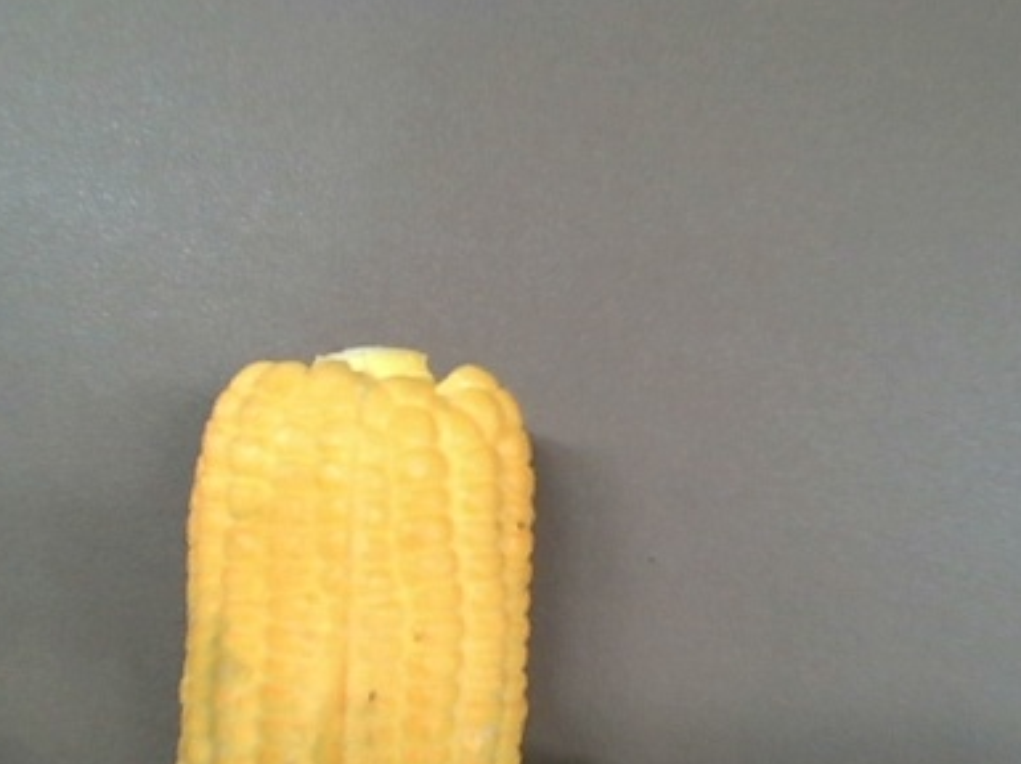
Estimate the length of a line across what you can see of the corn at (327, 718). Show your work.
True size ≈ 4.7 cm
Opposite edges: (184, 710), (520, 729)
Apparent size = √((520 − 184)² + (729 − 710)²) = 337 px
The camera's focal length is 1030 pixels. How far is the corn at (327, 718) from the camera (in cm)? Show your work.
Depth = focal length × true size ÷ apparent size = 1030 × 4.7 ÷ 337 = 14.4 cm
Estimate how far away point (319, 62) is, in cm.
18.5
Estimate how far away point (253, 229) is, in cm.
18.4
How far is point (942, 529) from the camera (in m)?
0.18
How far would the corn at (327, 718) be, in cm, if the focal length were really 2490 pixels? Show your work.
Depth = focal length × true size ÷ apparent size = 2490 × 4.7 ÷ 337 = 34.7 cm
